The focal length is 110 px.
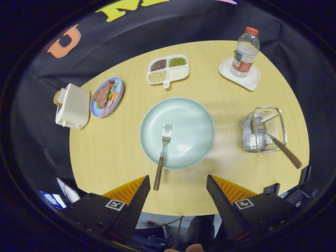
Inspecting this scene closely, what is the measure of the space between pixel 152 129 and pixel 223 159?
0.213m

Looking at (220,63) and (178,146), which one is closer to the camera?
(178,146)

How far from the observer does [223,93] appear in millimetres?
294

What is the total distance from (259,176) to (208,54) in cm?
53.4

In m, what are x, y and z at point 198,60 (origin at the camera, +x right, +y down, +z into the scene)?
(0.110, -0.297, 0.357)

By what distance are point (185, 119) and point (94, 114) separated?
372 millimetres

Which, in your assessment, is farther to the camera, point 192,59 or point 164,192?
point 192,59

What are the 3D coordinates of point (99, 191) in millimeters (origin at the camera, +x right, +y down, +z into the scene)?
(-322, 327, 341)

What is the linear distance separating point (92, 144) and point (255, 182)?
60.5 cm

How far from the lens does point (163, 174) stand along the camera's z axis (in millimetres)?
287

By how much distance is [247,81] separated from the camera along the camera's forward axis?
27.3 centimetres

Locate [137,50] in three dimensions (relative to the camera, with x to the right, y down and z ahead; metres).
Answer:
(-0.200, -0.520, 0.512)

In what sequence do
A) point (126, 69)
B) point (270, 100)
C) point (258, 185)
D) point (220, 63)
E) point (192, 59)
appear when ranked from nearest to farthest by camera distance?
1. point (258, 185)
2. point (270, 100)
3. point (220, 63)
4. point (192, 59)
5. point (126, 69)

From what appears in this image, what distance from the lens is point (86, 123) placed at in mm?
435

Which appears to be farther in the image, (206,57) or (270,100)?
(206,57)

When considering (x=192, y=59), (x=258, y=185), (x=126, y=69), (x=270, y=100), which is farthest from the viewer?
(x=126, y=69)

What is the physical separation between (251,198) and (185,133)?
24.6 centimetres

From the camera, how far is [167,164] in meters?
0.280

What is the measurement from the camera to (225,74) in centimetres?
30.0

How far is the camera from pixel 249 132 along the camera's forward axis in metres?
0.199

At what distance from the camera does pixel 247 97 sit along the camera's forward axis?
0.267 meters

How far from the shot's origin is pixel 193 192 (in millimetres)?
246

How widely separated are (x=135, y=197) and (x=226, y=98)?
33.4cm
